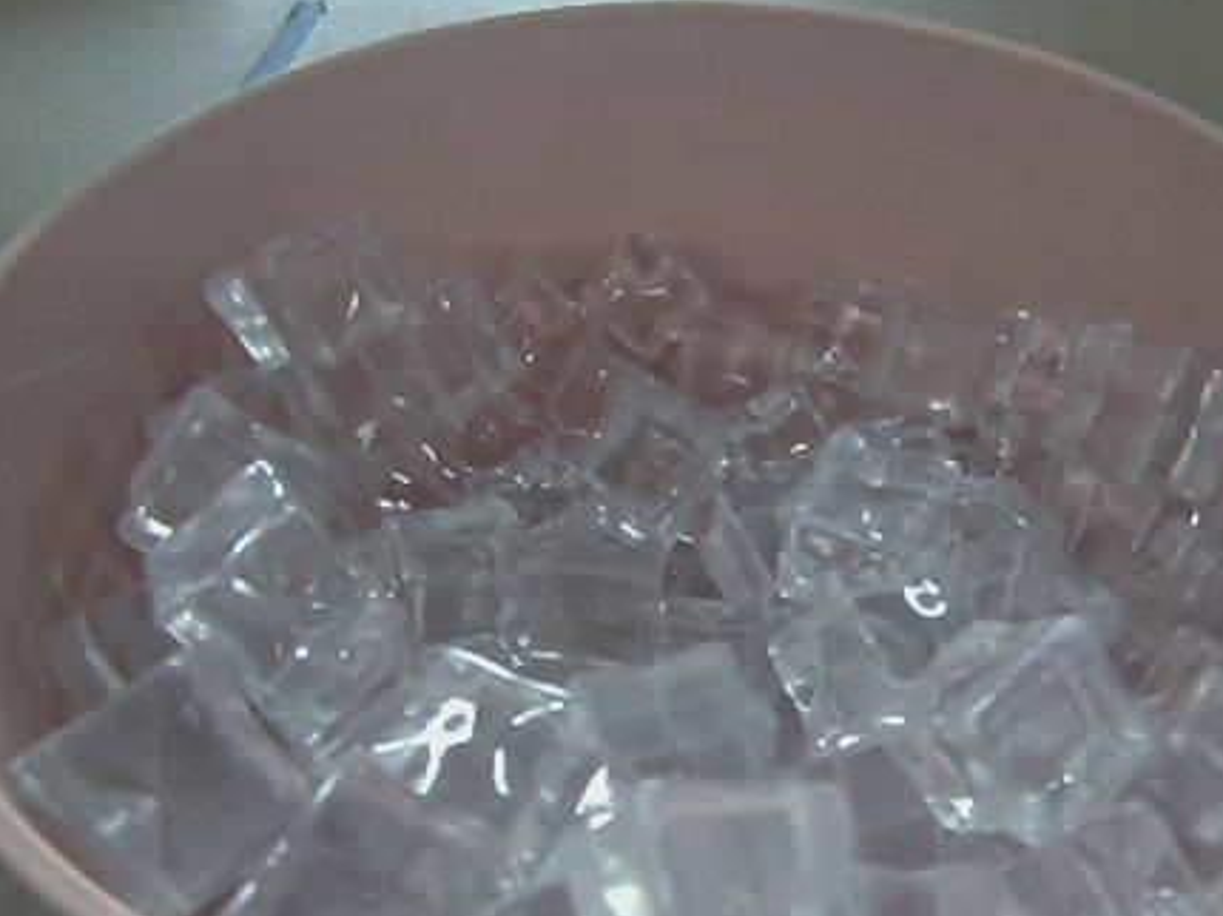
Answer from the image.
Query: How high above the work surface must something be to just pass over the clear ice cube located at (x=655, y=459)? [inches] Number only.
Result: 1.8
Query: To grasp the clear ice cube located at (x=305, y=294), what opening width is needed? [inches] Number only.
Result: 0.8
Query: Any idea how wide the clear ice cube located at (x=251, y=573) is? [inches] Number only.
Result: 0.9
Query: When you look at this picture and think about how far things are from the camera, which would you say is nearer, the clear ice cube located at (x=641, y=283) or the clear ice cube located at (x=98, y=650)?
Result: clear ice cube located at (x=98, y=650)
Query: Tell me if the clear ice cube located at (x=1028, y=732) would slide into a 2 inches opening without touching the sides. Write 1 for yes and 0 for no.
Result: 1
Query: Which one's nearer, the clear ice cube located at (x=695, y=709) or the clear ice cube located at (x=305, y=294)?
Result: clear ice cube located at (x=695, y=709)
